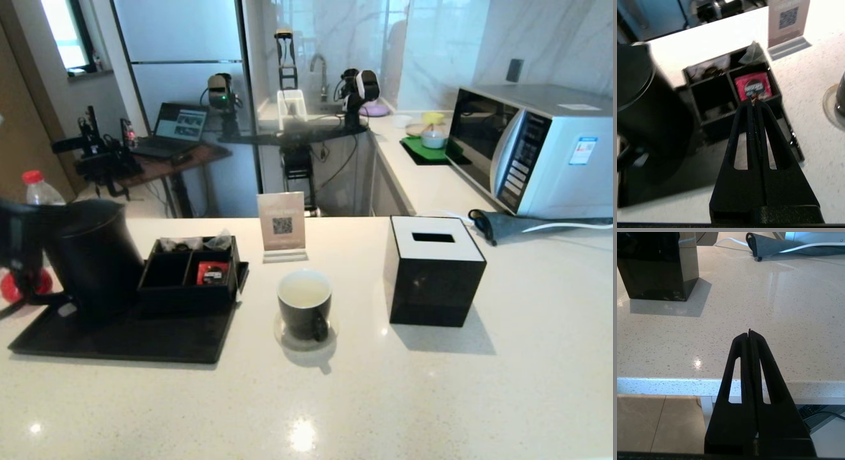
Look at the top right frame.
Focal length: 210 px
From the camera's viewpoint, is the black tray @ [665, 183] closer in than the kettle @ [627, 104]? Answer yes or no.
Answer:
no
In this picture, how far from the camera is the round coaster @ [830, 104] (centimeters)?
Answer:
42.9
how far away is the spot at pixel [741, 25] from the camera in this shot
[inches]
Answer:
22.5
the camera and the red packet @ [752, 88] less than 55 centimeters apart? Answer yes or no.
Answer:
yes
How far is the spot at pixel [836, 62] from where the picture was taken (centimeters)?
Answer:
47.6
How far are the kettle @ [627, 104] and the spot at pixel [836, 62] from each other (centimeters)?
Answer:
44.4
